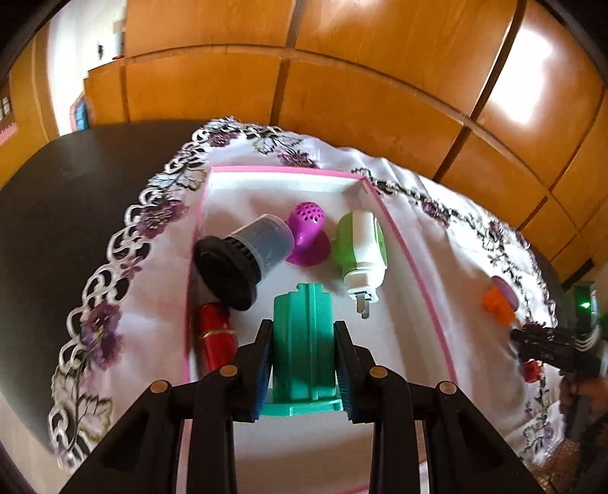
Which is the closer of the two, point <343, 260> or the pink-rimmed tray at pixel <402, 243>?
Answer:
Point <343, 260>.
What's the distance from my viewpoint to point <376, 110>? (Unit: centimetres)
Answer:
35.8 centimetres.
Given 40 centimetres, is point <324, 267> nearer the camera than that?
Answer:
Yes.
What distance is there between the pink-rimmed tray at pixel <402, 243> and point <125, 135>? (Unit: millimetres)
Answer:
527 millimetres.
